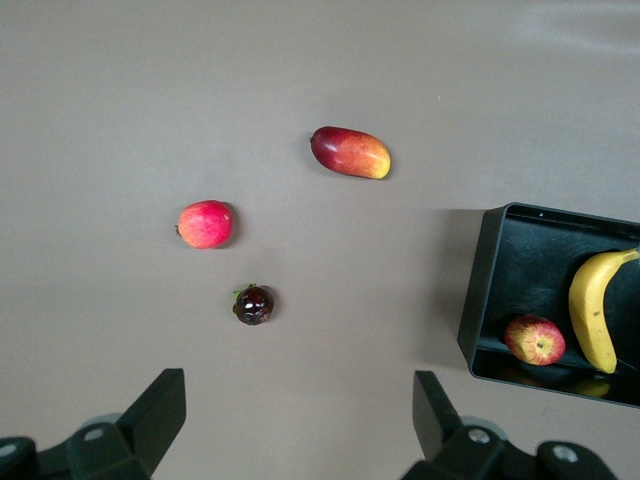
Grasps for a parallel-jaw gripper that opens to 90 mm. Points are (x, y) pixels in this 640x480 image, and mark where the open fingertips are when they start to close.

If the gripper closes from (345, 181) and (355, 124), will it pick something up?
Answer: Yes

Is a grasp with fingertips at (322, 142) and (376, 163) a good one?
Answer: No

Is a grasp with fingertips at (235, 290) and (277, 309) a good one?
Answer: Yes

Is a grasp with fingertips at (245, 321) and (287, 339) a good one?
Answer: No

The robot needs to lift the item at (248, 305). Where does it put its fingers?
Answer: [[236, 285], [272, 320]]

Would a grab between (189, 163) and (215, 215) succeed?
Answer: No

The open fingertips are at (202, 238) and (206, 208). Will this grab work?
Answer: No

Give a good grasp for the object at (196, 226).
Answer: [[203, 195], [212, 253]]

